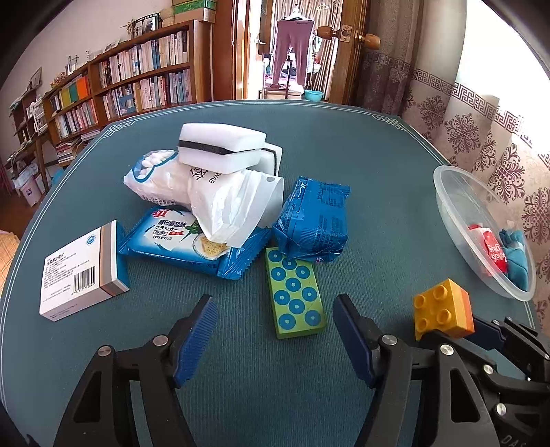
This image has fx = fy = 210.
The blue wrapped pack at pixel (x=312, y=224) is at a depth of 5 inches.
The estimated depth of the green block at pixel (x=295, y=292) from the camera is 5 inches.
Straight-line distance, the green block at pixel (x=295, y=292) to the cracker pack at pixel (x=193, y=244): 3 inches.
